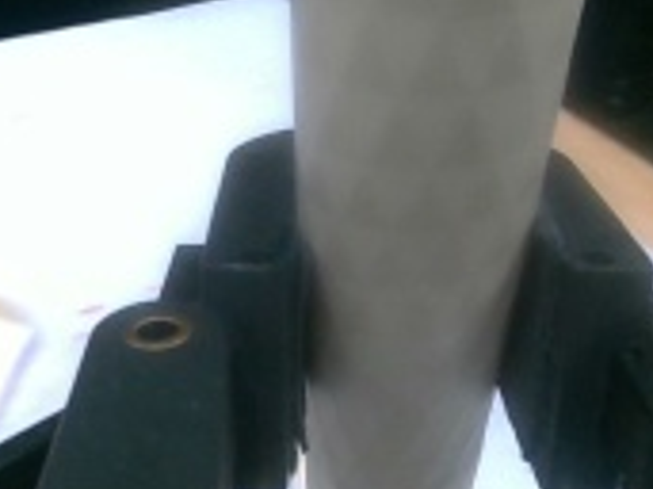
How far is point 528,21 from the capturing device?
0.066 metres

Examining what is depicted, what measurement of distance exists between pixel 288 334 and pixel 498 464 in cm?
21.0

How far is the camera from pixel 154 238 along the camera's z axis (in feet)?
1.061

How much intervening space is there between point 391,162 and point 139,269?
248 mm

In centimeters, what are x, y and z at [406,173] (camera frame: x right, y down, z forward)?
(0.7, -0.6, 7.3)

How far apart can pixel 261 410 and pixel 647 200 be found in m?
0.401

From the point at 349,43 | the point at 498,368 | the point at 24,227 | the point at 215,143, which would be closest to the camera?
the point at 349,43

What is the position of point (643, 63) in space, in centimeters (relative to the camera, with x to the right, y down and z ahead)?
(65.7, -37.6, 169.3)

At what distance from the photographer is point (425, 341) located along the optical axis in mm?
85

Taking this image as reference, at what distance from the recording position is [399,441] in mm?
94

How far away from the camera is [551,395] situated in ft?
0.269

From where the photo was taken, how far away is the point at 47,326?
0.282m

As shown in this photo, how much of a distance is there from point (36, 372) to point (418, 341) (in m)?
0.210

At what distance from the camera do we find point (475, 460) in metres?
0.106

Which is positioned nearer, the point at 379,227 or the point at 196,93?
the point at 379,227

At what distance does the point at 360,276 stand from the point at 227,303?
1.3 cm

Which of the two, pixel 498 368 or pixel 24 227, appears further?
pixel 24 227

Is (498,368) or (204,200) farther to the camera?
(204,200)

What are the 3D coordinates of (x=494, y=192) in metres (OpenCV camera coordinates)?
(0.015, -0.005, 0.076)

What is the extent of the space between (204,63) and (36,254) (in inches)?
6.56

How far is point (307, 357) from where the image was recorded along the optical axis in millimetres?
94

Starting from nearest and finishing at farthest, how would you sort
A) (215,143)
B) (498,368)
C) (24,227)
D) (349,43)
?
(349,43) < (498,368) < (24,227) < (215,143)

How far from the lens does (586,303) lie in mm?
77
